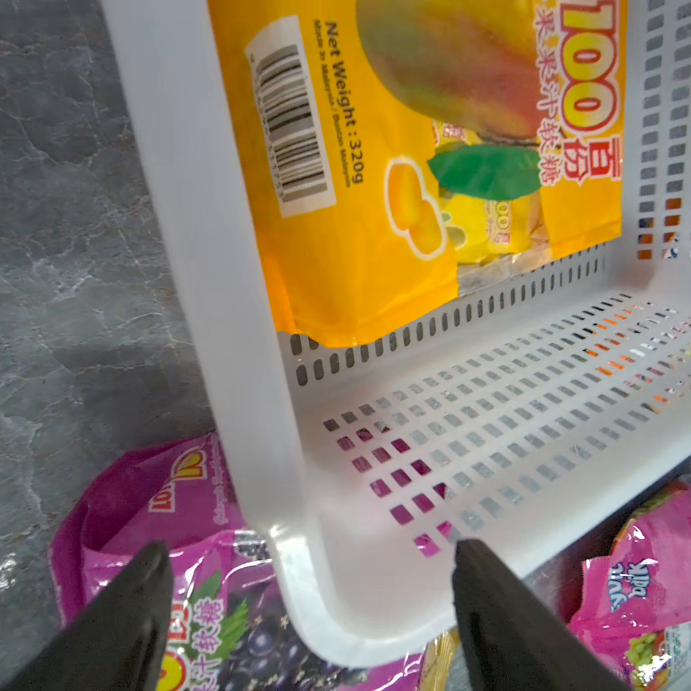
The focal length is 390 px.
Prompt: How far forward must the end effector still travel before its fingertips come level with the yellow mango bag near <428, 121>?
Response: 101 mm.

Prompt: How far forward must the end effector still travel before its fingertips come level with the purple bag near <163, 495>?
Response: 43 mm.

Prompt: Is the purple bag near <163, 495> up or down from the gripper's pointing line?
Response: Down.

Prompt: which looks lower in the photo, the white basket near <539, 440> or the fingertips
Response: The fingertips.

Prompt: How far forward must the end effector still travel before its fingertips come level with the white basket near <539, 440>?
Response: 75 mm.

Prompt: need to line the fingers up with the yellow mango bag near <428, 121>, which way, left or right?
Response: Right.

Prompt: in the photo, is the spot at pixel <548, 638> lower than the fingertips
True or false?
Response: True.

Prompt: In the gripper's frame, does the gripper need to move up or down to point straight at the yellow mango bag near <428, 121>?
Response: Up.

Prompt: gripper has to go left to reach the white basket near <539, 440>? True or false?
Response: False.

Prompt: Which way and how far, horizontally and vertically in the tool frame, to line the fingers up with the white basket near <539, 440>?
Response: Right: 105 mm; down: 29 mm.

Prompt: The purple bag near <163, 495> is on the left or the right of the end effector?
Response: Left.

